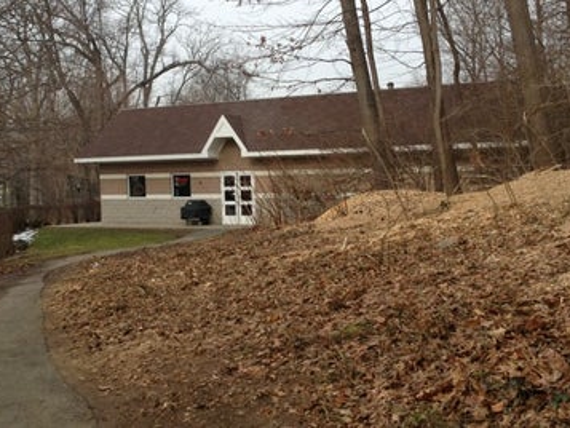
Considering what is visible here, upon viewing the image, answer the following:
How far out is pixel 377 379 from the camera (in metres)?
5.78

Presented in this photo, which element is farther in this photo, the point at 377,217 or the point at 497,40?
the point at 497,40

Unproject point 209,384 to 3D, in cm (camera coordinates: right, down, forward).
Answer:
(-59, 133, 662)

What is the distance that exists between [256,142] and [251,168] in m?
1.05

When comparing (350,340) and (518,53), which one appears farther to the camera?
(518,53)

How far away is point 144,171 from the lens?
33.9 m

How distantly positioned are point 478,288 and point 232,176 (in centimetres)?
2506

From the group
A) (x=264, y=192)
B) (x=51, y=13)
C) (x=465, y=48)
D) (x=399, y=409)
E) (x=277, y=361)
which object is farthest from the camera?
(x=51, y=13)

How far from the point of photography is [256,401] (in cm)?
602

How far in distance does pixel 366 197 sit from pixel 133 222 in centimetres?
1981

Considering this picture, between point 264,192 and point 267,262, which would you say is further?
point 264,192

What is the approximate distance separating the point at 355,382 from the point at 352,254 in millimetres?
4743

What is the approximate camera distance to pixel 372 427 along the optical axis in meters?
5.14

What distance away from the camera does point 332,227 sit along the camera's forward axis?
14.1 m

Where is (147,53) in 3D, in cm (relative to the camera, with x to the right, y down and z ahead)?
(-919, -1073, 5625)

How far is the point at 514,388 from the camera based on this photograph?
4944 millimetres

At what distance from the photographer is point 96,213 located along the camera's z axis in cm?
4147

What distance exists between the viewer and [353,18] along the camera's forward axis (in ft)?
60.9

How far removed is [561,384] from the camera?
4843mm

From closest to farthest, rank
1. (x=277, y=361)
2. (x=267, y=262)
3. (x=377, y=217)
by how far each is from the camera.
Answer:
1. (x=277, y=361)
2. (x=267, y=262)
3. (x=377, y=217)

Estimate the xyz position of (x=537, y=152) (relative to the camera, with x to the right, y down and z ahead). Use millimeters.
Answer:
(4223, -1031, 14455)

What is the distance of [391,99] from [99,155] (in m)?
12.9

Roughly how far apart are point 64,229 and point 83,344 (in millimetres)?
27141
